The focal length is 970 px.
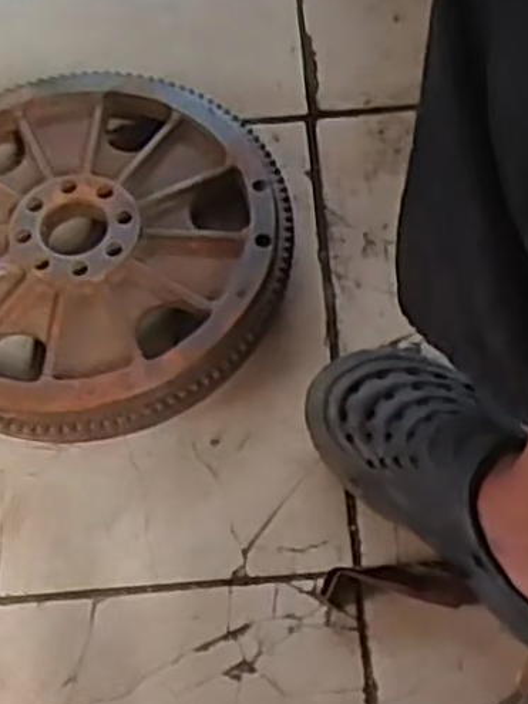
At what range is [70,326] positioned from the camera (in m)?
0.691

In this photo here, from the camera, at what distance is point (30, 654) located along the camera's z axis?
0.619 meters

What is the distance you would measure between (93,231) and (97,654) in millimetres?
322

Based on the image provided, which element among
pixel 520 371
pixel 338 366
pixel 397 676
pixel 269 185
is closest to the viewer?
pixel 520 371

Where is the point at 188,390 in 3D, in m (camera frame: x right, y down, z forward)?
(-0.052, 0.027, 0.672)

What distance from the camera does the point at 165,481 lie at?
2.213ft

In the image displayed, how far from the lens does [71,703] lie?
0.606m

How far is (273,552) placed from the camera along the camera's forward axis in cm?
65.3

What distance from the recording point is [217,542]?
25.80 inches

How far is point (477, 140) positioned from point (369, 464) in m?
0.239

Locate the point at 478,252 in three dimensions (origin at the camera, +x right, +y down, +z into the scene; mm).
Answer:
(109, -50, 492)

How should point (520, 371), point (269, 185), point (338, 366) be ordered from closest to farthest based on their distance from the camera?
point (520, 371) < point (338, 366) < point (269, 185)

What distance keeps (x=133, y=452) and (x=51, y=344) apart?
0.311 feet

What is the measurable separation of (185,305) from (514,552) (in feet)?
0.970

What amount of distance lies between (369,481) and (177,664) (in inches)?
6.85

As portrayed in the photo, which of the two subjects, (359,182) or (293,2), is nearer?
(359,182)

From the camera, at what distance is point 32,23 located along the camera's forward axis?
907mm

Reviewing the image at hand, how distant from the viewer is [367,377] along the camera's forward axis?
2.173 ft

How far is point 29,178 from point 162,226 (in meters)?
0.114

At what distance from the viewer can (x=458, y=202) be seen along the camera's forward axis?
1.613 ft

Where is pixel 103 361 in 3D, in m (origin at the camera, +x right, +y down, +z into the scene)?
(-0.112, 0.007, 0.680)

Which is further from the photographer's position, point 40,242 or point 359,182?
point 359,182

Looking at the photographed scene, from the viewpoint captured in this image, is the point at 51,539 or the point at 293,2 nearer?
the point at 51,539
